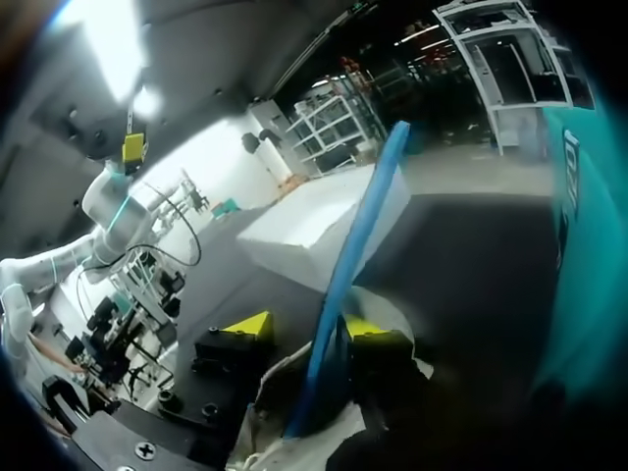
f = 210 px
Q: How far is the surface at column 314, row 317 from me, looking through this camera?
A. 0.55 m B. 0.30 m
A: B. 0.30 m
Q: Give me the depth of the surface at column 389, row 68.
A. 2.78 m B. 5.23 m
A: A. 2.78 m
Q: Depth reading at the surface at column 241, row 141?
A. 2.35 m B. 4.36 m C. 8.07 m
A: B. 4.36 m
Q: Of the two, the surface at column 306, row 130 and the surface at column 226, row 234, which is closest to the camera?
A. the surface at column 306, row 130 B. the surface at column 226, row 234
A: B. the surface at column 226, row 234
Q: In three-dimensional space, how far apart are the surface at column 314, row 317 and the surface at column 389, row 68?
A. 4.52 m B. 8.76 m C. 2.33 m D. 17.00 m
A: A. 4.52 m
